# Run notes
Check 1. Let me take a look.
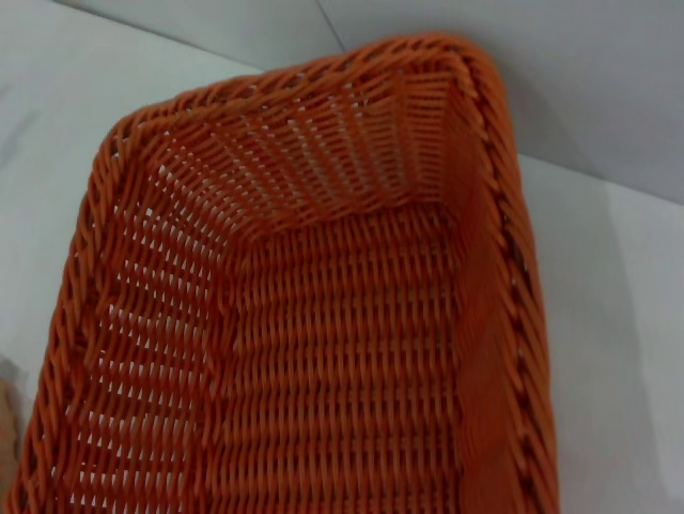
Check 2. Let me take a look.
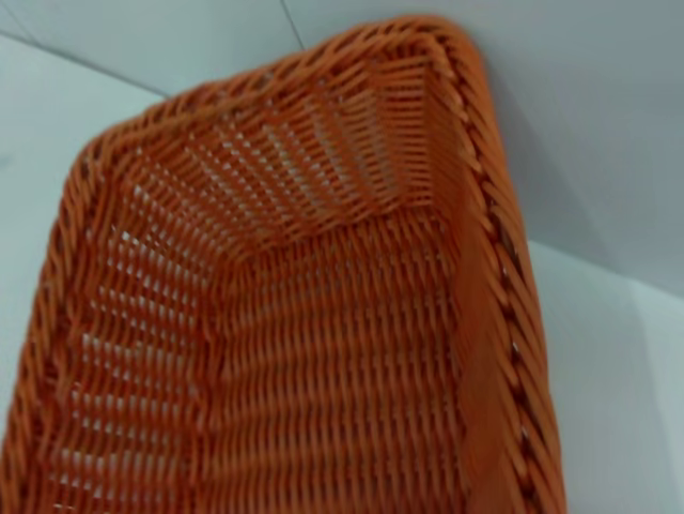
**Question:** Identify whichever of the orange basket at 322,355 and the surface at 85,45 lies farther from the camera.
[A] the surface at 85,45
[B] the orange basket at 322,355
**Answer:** A

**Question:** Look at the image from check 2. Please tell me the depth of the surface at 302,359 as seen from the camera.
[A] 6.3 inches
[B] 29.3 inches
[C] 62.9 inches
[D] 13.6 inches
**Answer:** D

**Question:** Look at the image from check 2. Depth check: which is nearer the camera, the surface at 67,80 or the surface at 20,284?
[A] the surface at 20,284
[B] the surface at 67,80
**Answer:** A

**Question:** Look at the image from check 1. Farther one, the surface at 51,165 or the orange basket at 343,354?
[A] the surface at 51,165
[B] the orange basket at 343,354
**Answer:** A

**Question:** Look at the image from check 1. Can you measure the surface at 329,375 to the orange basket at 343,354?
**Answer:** 0.5 inches.

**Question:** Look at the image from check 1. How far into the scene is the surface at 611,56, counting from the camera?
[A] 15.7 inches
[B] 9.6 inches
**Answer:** B

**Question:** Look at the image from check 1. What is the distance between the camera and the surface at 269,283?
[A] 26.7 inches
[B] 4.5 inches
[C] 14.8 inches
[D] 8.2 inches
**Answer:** C

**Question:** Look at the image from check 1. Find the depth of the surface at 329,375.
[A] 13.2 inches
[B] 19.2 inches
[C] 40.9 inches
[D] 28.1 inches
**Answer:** A

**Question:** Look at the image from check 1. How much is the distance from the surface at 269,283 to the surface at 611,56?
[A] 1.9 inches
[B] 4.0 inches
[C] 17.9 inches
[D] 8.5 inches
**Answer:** D

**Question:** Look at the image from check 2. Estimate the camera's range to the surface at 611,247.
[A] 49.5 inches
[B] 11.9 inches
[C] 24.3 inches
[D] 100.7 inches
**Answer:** B

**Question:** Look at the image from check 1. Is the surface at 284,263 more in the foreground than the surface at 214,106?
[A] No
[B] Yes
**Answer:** A

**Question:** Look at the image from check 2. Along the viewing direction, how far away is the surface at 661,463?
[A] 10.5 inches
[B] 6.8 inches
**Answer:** A

